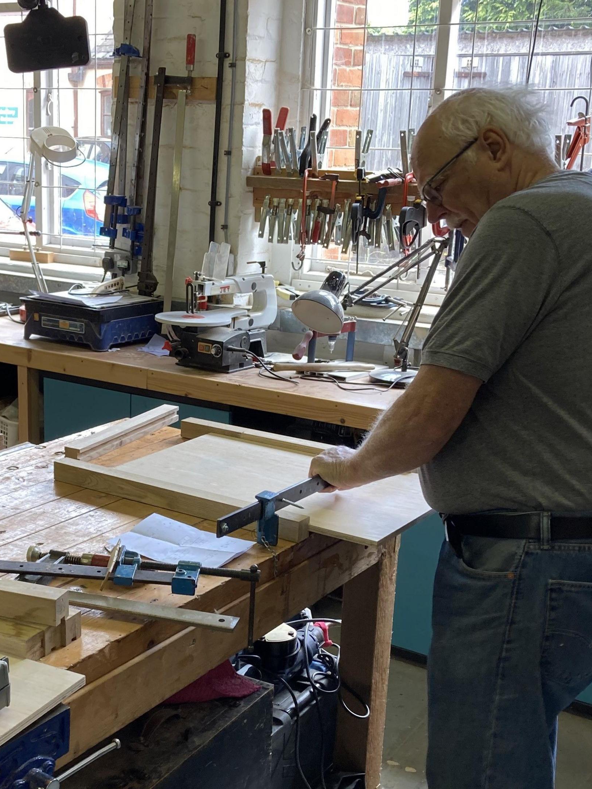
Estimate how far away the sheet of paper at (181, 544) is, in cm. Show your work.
Edges: (109, 540), (253, 544)
Real size ≈ 22.8 cm
Size in the image = √((253 − 109)² + (544 − 540)²) = 144 px
Focal length ≈ 970 px
Distance = focal length × real size / size in the image = 970 × 22.8 / 144 = 153.6 cm
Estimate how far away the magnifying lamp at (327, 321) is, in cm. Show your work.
Edges: (332, 270), (349, 360)
Real size ≈ 24.4 cm
Size in the image = √((349 − 332)² + (360 − 270)²) = 92 px
Distance = focal length × real size / size in the image = 970 × 24.4 / 92 = 257.3 cm
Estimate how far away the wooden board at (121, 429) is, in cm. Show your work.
Edges: (66, 457), (178, 408)
Real size ≈ 26.1 cm
Size in the image = √((178 − 66)² + (457 − 408)²) = 122 px
Distance = focal length × real size / size in the image = 970 × 26.1 / 122 = 207.5 cm
